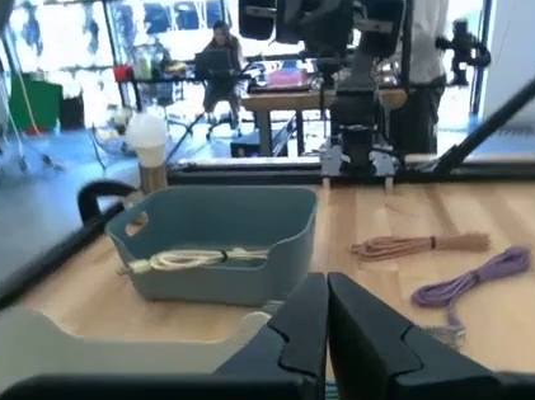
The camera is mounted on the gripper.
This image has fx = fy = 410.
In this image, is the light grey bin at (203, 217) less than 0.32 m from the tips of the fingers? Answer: No
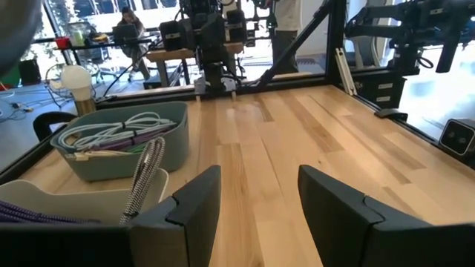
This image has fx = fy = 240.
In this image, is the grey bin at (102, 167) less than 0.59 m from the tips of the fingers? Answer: Yes
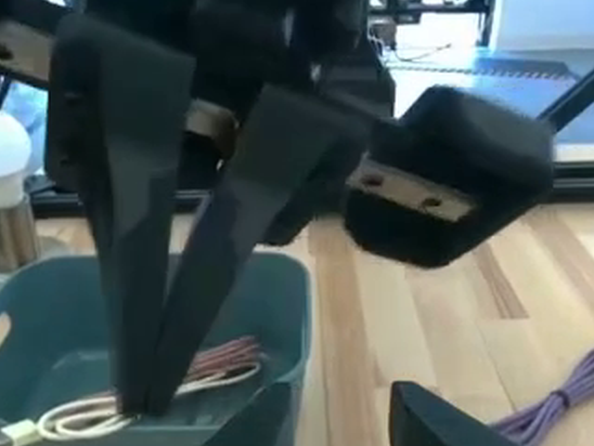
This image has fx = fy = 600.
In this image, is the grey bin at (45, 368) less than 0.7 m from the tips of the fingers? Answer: Yes
